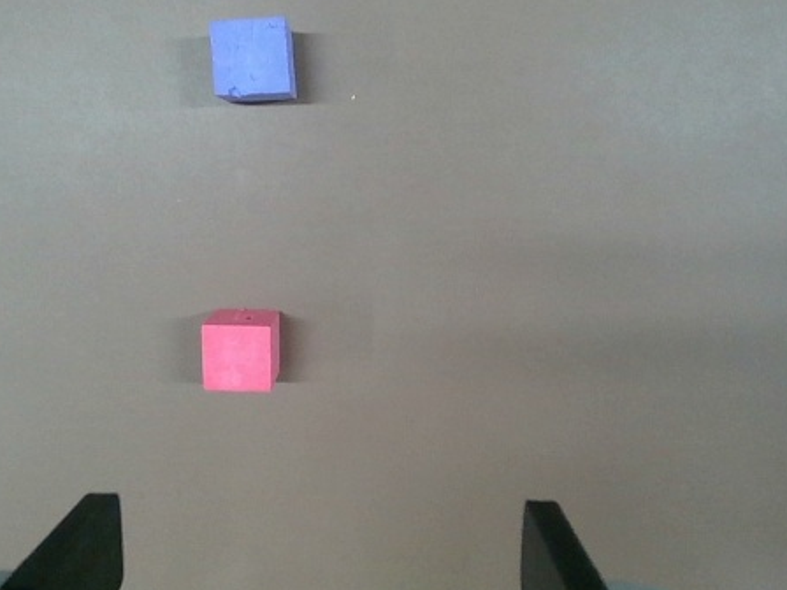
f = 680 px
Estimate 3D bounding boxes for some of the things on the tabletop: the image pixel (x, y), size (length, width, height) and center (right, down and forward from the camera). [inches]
- pink cube: [239, 346], [2.6, 2.6, 2.3], [-5.2, 1.8, 24.0] in

